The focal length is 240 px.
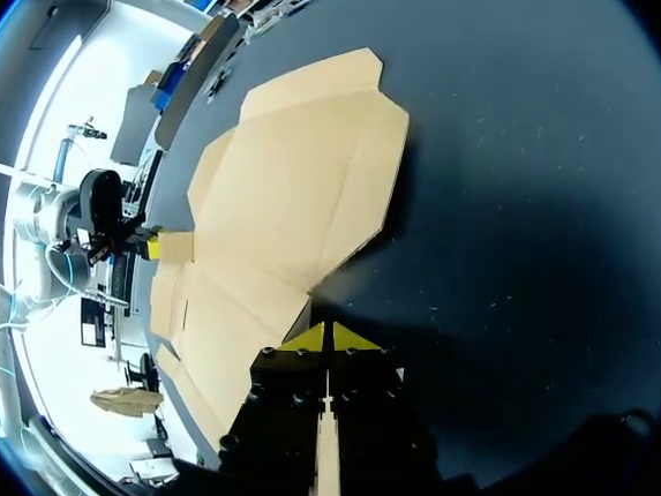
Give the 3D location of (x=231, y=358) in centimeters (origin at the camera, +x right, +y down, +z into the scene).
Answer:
(-8.4, 9.5, 18.1)

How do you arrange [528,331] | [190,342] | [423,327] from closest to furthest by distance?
[528,331] < [423,327] < [190,342]

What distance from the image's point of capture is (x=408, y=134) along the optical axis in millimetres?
117

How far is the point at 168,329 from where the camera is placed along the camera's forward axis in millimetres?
290

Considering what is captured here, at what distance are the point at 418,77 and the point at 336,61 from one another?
7.9cm

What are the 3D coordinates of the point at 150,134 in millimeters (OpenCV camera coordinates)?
(-1996, -1237, 1921)

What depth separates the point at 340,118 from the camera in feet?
0.485

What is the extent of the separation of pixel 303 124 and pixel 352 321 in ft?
0.480

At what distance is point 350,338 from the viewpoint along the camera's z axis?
91mm

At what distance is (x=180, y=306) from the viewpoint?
271mm

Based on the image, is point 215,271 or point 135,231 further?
point 135,231

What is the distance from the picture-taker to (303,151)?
0.163m

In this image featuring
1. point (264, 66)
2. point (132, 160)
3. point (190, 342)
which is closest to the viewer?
point (190, 342)

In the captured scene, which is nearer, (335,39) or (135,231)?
(335,39)

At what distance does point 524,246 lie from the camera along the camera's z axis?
7.5 centimetres

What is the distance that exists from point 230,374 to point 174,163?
0.502 m

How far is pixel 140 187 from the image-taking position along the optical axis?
1093 mm

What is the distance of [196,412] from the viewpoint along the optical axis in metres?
0.201

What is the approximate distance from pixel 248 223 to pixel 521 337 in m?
0.193

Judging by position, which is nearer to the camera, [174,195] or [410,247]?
[410,247]

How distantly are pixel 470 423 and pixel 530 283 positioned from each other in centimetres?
6.6

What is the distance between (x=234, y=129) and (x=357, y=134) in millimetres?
190

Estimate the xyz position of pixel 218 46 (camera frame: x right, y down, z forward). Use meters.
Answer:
(-0.923, -1.641, 1.316)
